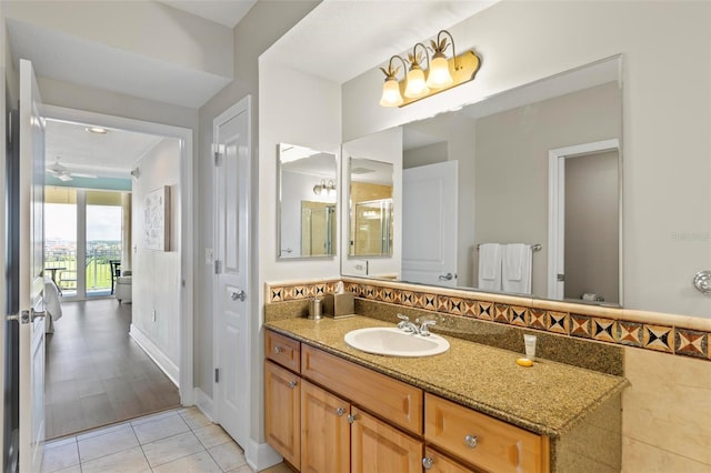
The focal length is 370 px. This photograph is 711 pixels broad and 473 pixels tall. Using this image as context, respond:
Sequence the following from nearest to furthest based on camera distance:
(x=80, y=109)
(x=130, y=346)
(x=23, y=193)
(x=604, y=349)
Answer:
1. (x=604, y=349)
2. (x=23, y=193)
3. (x=80, y=109)
4. (x=130, y=346)

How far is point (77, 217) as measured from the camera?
7.53 metres

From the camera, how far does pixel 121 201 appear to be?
26.8 ft

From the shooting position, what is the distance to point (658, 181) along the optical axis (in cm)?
123

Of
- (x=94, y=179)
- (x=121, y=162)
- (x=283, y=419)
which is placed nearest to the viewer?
(x=283, y=419)

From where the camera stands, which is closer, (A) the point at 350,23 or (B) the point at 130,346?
(A) the point at 350,23

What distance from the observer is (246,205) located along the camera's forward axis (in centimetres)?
229

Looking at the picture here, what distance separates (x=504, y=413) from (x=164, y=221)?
3.67 m

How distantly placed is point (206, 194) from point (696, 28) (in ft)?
9.22

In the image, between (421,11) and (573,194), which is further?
(421,11)

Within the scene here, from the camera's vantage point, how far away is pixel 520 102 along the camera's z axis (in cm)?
161

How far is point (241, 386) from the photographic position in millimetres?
2371

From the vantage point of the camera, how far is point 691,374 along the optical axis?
1.14 meters

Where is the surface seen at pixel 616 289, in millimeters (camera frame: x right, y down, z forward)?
(925, 187, 1326)

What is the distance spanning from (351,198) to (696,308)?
1.81 m

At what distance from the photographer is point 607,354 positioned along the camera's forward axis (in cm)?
132

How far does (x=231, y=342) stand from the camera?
8.16 ft

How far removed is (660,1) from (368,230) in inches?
65.7

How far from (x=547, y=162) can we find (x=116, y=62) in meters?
2.38

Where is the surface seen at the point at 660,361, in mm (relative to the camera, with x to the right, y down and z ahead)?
(981, 402, 1201)

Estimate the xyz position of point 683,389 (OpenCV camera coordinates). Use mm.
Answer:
(1017, 473, 1156)

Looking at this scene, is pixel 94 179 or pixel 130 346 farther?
pixel 94 179

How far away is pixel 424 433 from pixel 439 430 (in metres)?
0.07
